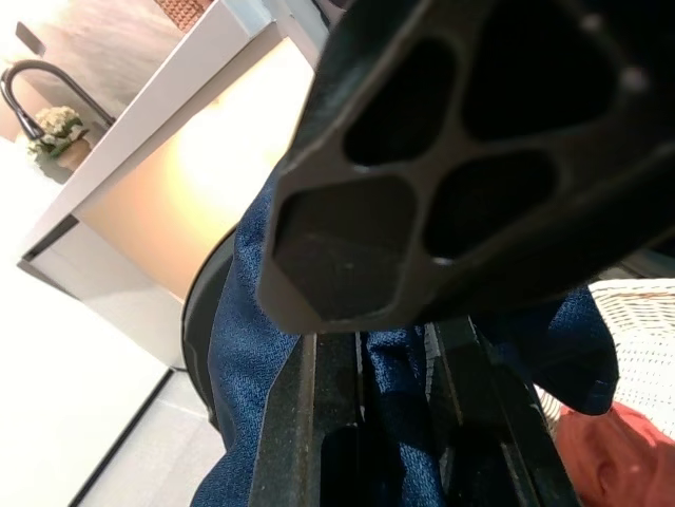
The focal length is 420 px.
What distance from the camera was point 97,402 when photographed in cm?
152.4

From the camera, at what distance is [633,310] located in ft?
1.433

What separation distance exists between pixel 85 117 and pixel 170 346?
0.880 m

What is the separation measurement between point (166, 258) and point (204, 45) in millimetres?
575

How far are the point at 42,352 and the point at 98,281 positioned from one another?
0.475 metres

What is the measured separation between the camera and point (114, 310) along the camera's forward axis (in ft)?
4.549

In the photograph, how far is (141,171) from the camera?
0.600 meters

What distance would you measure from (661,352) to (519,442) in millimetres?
464

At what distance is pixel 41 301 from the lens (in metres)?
1.441

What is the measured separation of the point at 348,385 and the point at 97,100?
1639mm

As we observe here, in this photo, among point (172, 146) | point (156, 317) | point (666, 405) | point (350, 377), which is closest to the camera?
point (350, 377)

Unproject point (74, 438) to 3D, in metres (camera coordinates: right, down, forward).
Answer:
(-0.941, 0.653, 1.457)

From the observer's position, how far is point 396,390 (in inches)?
3.28

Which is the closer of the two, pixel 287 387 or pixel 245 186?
pixel 287 387

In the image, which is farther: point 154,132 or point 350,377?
point 154,132

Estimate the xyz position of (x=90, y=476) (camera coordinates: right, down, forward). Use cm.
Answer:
(-89.5, 79.9, 147.4)

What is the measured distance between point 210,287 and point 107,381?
1.449m

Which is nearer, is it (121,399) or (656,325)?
(656,325)

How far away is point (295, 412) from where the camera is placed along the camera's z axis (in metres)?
0.071

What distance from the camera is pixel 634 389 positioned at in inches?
15.54

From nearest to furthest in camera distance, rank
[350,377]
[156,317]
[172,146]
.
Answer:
[350,377], [172,146], [156,317]

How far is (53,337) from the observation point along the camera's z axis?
1.451 meters

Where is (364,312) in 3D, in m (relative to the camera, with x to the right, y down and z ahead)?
(0.004, 0.009, 0.064)
